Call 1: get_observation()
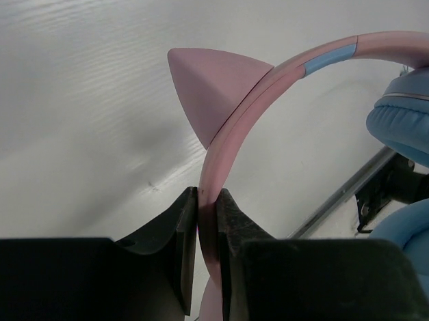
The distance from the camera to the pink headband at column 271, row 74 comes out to 117 millimeters.
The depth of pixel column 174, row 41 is 234 millimeters.
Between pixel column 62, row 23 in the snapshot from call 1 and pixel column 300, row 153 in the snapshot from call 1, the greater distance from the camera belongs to pixel column 300, row 153 in the snapshot from call 1.
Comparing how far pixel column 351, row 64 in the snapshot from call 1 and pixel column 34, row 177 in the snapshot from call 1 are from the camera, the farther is pixel column 351, row 64 in the snapshot from call 1.
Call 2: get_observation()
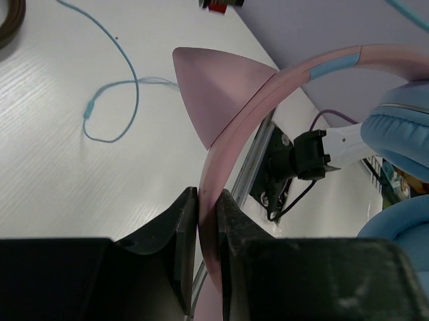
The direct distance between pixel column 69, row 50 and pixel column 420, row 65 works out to 392 millimeters.
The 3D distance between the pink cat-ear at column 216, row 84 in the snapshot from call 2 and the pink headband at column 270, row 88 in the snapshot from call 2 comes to 24 millimeters.
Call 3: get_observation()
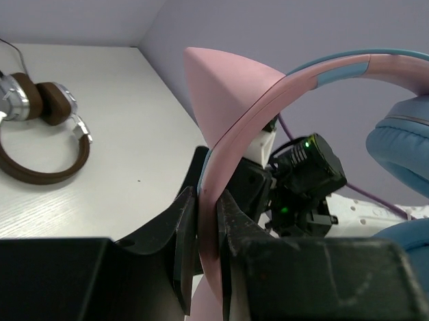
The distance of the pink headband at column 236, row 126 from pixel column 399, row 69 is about 78 millimeters.
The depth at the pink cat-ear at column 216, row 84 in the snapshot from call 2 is 119 millimeters.
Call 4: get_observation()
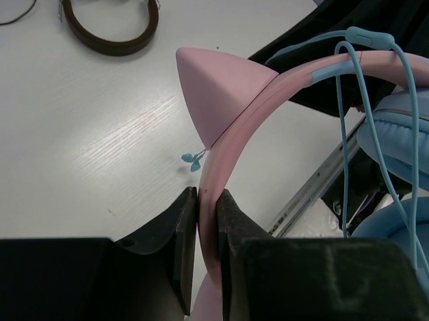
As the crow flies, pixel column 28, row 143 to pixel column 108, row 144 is 105 millimeters.
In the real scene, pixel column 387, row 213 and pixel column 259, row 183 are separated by 304 millimeters, point to point.
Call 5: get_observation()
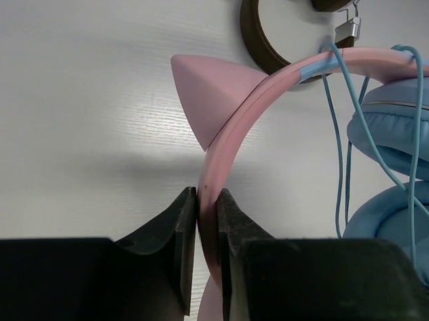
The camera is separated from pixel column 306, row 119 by 341 millimeters.
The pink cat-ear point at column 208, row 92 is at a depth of 123 millimeters.
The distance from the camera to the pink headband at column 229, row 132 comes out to 118 millimeters.
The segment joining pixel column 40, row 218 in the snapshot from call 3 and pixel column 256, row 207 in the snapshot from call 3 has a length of 355 millimeters.
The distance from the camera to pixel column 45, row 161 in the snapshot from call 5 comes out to 230 millimeters.
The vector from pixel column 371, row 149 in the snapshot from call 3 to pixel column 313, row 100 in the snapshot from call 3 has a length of 599 millimeters.
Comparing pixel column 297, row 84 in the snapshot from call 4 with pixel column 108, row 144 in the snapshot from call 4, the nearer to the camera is pixel column 297, row 84 in the snapshot from call 4.
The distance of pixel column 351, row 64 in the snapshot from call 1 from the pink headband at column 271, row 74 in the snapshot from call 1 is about 324 millimeters.
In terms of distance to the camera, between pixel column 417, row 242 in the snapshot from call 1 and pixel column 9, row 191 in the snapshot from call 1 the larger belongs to pixel column 9, row 191 in the snapshot from call 1.
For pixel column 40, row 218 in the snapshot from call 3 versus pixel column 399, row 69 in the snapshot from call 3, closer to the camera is pixel column 399, row 69 in the snapshot from call 3.
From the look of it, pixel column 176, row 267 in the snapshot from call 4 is 76 millimeters from the camera.
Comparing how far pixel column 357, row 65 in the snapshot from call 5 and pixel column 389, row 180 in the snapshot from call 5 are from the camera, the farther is pixel column 389, row 180 in the snapshot from call 5.
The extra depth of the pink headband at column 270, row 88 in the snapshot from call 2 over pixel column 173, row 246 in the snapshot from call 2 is 41 millimeters.
